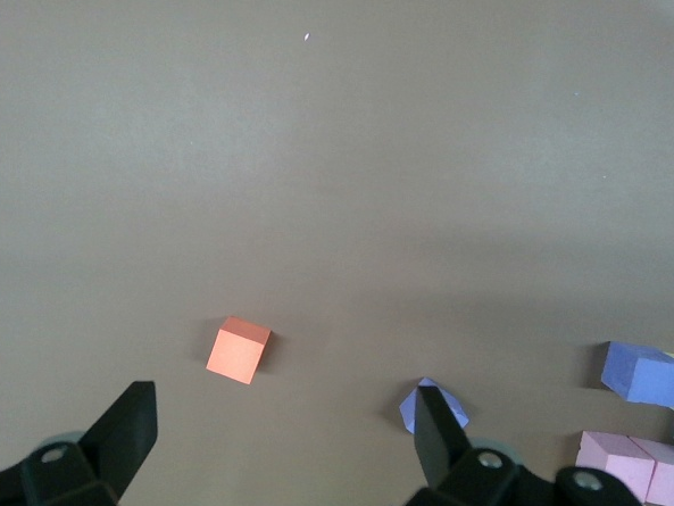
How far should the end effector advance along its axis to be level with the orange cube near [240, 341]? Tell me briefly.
About 40.3 centimetres along the axis.

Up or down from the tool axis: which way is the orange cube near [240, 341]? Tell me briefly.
You'd move down.

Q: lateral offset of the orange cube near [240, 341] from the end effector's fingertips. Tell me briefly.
About 8.6 centimetres left.

